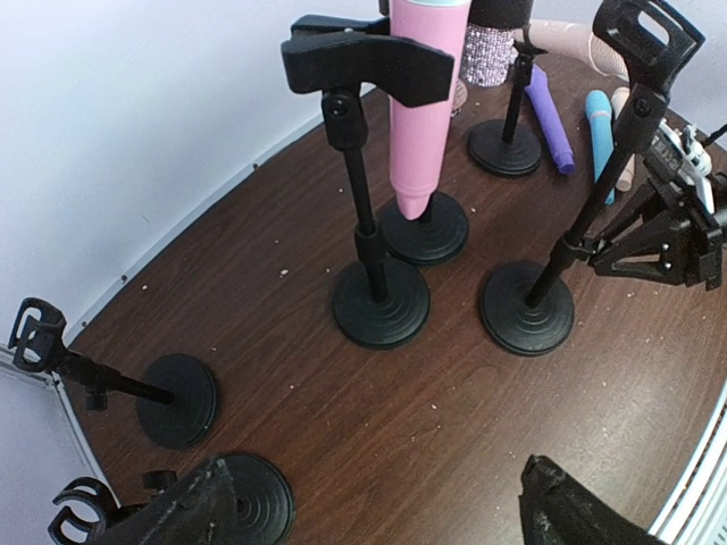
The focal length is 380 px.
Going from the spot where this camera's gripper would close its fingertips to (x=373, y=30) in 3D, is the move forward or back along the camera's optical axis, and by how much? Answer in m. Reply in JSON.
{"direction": "forward", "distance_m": 0.057}

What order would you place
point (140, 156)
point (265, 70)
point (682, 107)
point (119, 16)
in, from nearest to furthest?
point (119, 16) < point (140, 156) < point (265, 70) < point (682, 107)

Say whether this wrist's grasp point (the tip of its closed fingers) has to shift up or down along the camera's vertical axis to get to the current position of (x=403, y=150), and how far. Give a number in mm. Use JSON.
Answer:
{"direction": "up", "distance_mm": 128}

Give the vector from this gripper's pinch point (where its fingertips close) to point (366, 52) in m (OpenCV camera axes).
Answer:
(-0.004, -0.155, 0.055)

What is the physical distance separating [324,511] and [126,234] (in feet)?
1.49

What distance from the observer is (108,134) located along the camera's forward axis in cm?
36.6

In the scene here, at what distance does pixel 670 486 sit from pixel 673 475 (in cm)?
1.3

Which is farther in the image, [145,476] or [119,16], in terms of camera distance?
[119,16]

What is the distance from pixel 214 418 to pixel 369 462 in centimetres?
17.7

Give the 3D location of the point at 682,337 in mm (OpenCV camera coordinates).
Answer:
(388, 68, 372)

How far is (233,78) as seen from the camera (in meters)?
0.45

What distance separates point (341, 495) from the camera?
34.6 cm

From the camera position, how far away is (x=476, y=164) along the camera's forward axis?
511mm

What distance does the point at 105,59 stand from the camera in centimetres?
30.3

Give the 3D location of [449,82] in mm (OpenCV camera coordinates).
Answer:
(34, -90, 152)

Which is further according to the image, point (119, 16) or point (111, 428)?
point (111, 428)

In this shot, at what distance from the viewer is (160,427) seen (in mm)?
373

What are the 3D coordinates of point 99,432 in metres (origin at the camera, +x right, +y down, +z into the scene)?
(-0.360, 0.194, 0.389)

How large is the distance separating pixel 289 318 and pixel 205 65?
0.34 meters

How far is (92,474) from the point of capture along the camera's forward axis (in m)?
0.36

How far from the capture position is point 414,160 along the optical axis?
0.21m

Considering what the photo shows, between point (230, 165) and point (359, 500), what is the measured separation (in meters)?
0.49

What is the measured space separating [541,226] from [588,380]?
7.97 inches

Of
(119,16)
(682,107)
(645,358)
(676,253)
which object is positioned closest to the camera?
(676,253)

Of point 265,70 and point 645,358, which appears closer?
point 645,358

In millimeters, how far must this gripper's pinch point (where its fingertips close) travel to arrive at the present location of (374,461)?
294

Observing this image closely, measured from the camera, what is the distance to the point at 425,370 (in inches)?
15.55
